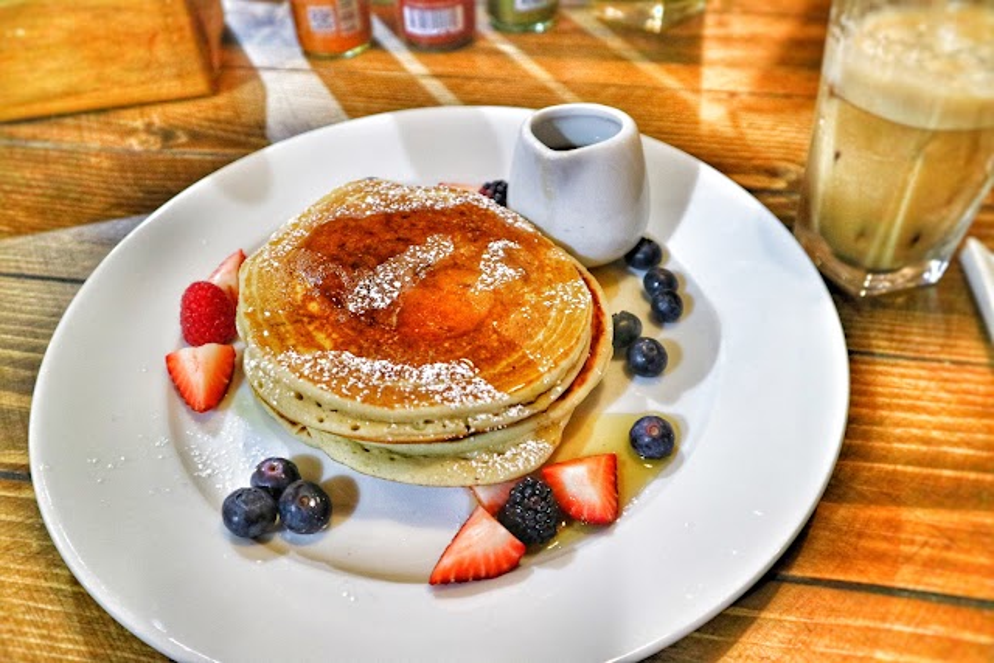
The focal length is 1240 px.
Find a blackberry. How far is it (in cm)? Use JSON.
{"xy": [531, 511], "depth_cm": 39.7}
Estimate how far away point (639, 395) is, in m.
0.450
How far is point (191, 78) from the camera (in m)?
0.618
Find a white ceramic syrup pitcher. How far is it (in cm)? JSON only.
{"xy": [581, 179], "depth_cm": 46.7}
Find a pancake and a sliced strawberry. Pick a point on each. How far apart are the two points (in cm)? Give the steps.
Pancake: at (421, 333), depth ≈ 42.5 cm
Sliced strawberry: at (477, 551), depth ≈ 38.9 cm
Gap in the image plane ≈ 7.2 cm
Depth gap = 42.5 - 38.9 = 3.6 cm
Straight-line distance = √(gap in the image plane² + depth gap²) = √(7.2² + 3.6²) = 8.0 cm
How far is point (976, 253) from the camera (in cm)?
48.9
